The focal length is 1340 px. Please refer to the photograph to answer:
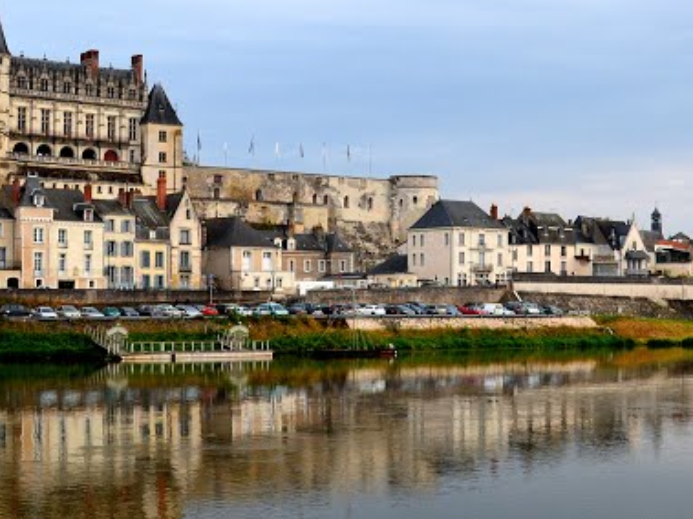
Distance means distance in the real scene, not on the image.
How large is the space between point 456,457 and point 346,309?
42.8 m

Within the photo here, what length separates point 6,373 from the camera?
55847 mm

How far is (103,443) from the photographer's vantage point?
3506 cm

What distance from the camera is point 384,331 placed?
71266mm

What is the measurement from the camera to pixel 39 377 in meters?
54.5

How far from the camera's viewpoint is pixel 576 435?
120 ft

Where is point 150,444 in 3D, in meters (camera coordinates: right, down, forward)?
(-4.91, 4.72, 34.69)

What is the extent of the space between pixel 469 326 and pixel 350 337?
31.9ft

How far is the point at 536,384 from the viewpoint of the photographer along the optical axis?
53.2m

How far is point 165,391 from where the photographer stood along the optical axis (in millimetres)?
49129

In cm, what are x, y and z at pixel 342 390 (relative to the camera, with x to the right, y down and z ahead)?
(-8, 487, 5013)

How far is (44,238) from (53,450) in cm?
4598

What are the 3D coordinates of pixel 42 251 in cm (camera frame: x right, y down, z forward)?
(-1706, -45, 7815)

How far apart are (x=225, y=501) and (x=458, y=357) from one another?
4327 cm

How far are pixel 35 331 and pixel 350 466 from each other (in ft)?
119

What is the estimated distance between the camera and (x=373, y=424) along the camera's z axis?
1535 inches

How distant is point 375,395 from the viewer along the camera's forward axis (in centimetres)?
4803
